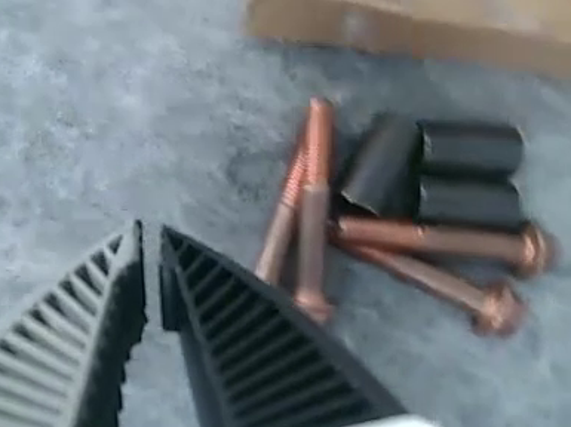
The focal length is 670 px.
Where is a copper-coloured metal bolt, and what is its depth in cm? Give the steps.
Location: (527, 251)
Endpoints: (342, 244), (554, 251)
Span in the image = √((554 − 342)² + (251 − 244)²) = 212 px
Actual span ≈ 6.5 cm
Distance = focal length × actual span / span in the image = 670 × 6.5 / 212 = 20.5 cm
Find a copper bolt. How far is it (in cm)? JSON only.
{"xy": [319, 126], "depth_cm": 20.3}
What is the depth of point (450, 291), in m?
0.20
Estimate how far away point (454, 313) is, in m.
0.21
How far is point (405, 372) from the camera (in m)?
0.20
